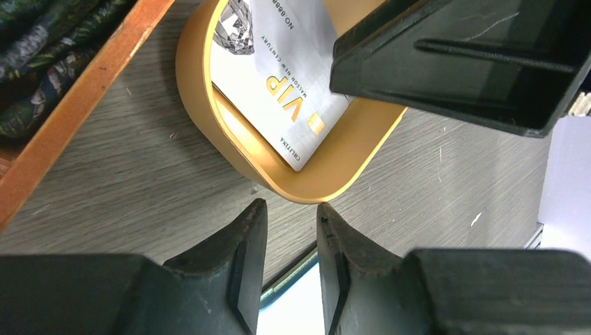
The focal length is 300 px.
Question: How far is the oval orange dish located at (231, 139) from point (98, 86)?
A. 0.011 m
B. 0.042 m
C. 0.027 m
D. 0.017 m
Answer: B

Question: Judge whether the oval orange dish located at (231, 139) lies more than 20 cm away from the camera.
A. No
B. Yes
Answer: A

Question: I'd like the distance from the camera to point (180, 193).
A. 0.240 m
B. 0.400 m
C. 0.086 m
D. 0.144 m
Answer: D

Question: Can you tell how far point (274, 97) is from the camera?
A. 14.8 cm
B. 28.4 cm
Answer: A

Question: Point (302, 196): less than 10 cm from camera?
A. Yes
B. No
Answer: B

